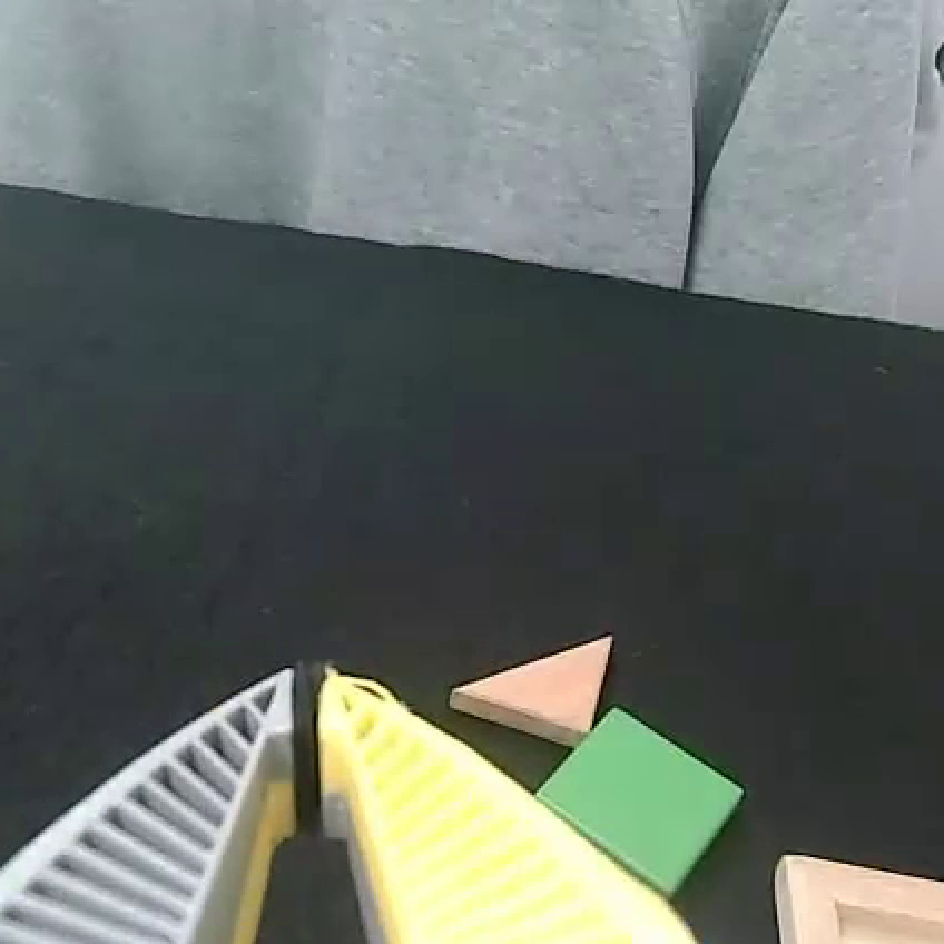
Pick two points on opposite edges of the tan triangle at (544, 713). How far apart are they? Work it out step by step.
True size ~ 2.0 cm
Endpoints: (528, 664), (554, 742)
Size in the image = sqrt((554 - 528)**2 + (742 - 664)**2) = 82 px
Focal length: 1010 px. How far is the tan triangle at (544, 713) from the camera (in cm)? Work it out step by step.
Depth = focal length * true size / size in the image = 1010 * 2.0 / 82 = 24.6 cm
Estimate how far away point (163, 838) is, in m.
0.093
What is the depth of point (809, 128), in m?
0.400
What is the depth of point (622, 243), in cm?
42.4
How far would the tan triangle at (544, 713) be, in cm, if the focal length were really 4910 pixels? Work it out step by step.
Depth = focal length * true size / size in the image = 4910 * 2.0 / 82 = 119.8 cm
